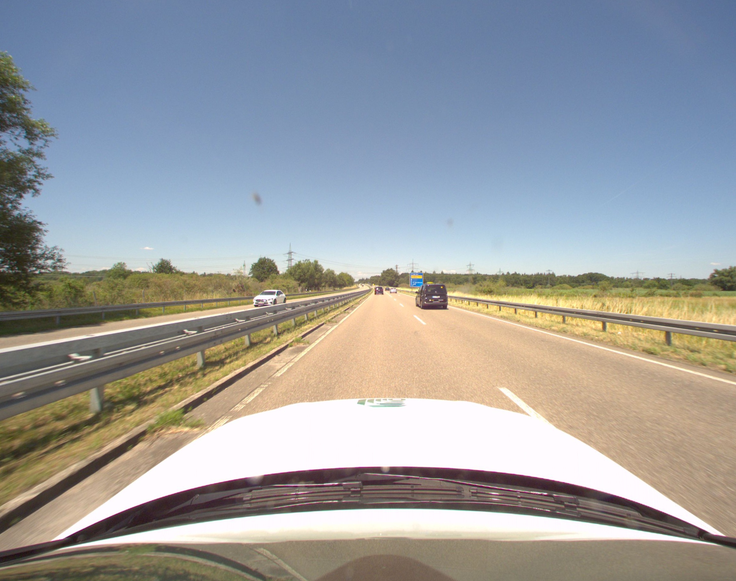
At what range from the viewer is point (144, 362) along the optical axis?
4.10 meters

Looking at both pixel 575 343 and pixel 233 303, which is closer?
pixel 575 343

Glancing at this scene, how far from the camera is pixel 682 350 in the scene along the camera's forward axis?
6094 mm

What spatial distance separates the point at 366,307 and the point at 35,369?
62.5 ft

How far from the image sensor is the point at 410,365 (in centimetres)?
578

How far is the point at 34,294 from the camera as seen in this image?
14319mm

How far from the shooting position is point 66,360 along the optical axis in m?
3.74

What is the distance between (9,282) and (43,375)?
1603 centimetres

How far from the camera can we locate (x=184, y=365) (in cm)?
557

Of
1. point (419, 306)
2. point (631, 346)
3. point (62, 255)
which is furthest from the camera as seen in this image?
point (419, 306)

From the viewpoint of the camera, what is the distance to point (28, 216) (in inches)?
584

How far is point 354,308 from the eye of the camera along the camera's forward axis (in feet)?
69.0

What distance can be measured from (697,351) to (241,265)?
56.6m

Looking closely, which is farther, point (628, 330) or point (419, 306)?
point (419, 306)

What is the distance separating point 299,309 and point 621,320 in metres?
10.1

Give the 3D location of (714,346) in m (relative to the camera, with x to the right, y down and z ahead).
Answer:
(8.09, 1.29, 6.70)

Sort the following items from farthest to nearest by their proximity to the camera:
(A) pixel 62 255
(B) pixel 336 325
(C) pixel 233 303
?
(C) pixel 233 303, (A) pixel 62 255, (B) pixel 336 325

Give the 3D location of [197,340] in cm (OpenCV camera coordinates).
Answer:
(-291, 84, 522)

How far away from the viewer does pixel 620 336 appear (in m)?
7.88

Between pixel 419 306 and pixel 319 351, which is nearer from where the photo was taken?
pixel 319 351

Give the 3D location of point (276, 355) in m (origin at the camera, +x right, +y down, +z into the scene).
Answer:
(-2.07, 1.45, 6.86)

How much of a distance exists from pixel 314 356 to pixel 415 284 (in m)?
68.9

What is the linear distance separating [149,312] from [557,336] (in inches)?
857
